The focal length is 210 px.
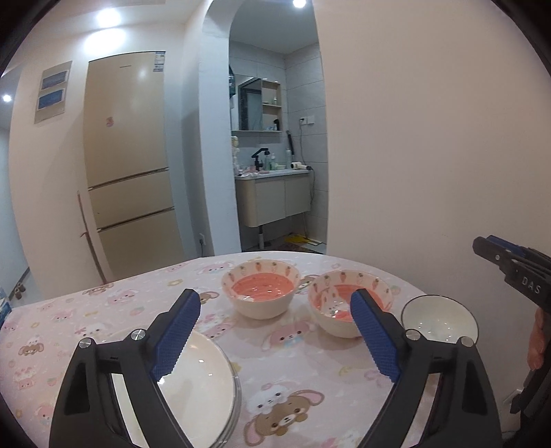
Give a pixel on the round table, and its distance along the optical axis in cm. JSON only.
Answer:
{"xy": [103, 310], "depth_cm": 30.7}

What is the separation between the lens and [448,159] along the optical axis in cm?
32.9

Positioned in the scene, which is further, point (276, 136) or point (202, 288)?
point (276, 136)

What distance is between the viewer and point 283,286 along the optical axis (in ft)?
1.185

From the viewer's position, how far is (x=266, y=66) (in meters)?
1.828

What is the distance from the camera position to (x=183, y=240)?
71.71 inches

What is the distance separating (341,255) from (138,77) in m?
1.436

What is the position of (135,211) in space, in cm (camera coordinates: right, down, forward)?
(-81.9, -12.1, 104.2)

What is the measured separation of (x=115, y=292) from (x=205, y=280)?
0.230 meters

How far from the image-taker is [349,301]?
32.0 centimetres

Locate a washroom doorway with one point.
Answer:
(273, 151)

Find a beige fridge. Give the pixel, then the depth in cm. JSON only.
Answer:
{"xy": [127, 155], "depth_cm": 92.8}

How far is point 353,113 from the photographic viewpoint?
1.584ft

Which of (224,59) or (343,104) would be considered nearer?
(343,104)

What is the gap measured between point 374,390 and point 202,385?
0.200m

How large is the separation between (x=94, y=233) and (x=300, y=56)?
2605mm

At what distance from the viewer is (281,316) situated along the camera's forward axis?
1.051 feet

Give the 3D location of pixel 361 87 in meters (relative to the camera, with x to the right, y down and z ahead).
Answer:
(0.229, -0.386, 0.432)

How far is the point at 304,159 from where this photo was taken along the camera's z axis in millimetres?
2186
